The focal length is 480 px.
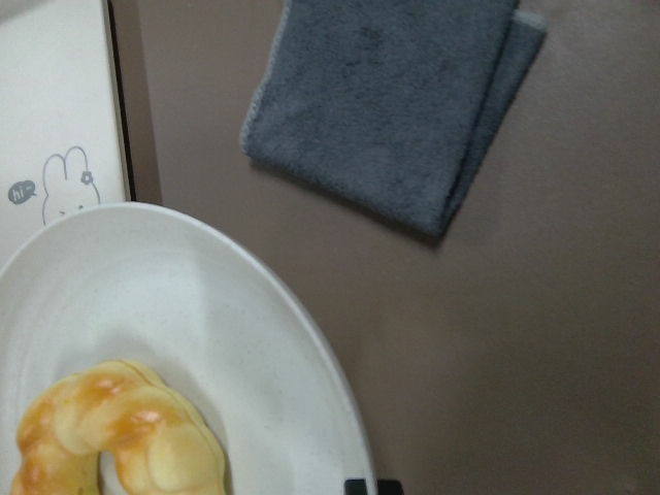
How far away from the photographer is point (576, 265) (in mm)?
225

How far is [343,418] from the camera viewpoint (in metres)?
0.160

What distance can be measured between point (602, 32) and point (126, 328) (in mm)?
254

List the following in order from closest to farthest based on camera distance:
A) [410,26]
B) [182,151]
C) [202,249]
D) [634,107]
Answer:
1. [202,249]
2. [634,107]
3. [410,26]
4. [182,151]

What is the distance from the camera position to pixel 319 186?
27.4cm

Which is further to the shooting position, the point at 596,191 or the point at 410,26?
the point at 410,26

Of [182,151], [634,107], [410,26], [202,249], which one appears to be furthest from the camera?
[182,151]

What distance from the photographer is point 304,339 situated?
0.547ft

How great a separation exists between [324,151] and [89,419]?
0.168 m

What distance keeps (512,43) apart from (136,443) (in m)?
0.241

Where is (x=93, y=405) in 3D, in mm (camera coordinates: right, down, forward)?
(-90, 61, 181)

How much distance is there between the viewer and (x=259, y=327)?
175mm

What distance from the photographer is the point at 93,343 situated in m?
0.209

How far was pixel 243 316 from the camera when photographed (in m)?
0.177

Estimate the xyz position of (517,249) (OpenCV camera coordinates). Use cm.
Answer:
(9.1, 0.2, 23.5)

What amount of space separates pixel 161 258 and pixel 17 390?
4.15 inches

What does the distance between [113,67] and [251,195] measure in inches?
5.68

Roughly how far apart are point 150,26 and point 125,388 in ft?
0.816

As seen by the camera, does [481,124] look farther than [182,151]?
No

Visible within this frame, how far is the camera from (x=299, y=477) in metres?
0.169

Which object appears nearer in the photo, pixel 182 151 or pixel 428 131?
pixel 428 131

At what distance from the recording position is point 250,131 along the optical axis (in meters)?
0.279

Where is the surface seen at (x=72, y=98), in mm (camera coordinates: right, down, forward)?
(-186, -106, 343)
